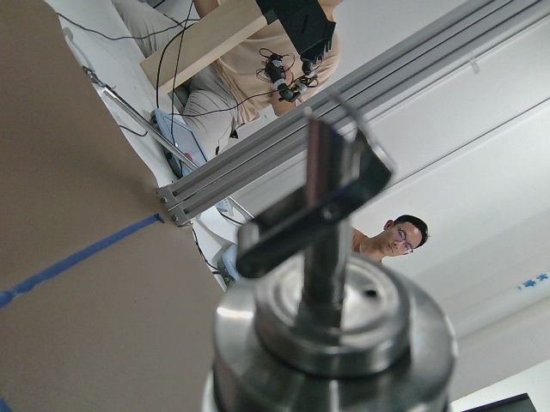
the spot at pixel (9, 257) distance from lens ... 0.331 m
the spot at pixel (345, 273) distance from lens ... 0.158 m
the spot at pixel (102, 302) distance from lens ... 0.400 m
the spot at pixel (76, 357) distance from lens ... 0.339 m
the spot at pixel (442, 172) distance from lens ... 2.406 m
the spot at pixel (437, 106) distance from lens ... 2.362 m
